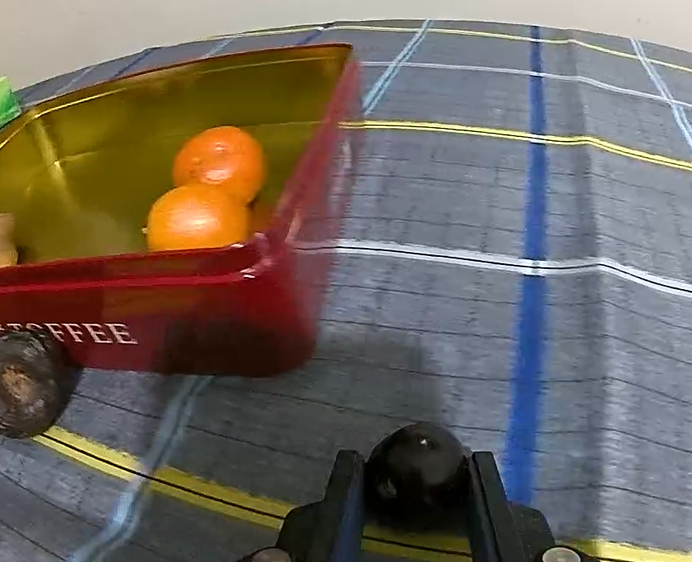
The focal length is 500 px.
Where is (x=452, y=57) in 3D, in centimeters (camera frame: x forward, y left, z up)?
(36.1, -7.8, 18.0)

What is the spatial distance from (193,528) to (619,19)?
0.659 meters

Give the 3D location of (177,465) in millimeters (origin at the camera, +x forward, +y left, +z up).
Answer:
(135, 52, -53)

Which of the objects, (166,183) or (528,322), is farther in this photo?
(166,183)

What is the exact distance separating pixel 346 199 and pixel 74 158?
0.227 meters

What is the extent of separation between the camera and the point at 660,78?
1.081 feet

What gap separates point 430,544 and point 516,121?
24.0 cm

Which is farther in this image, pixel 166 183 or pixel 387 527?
pixel 166 183

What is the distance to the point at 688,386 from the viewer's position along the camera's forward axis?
0.129 m

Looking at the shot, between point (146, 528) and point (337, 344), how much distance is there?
84 mm

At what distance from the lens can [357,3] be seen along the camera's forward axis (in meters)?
0.567

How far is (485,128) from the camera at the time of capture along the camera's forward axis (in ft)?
0.861

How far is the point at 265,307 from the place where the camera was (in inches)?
5.40

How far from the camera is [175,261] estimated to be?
4.99 inches

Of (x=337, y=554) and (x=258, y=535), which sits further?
(x=258, y=535)

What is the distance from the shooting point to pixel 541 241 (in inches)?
7.34

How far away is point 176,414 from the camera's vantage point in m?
0.149

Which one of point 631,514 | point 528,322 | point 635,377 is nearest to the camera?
point 631,514

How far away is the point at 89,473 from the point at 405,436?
0.340 feet

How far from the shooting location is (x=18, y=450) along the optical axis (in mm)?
144

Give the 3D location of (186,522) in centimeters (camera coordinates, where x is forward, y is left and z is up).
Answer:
(12.2, 4.7, -6.5)

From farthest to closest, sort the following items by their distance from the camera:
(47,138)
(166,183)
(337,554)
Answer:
(47,138) > (166,183) > (337,554)

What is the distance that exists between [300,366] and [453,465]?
0.218 ft
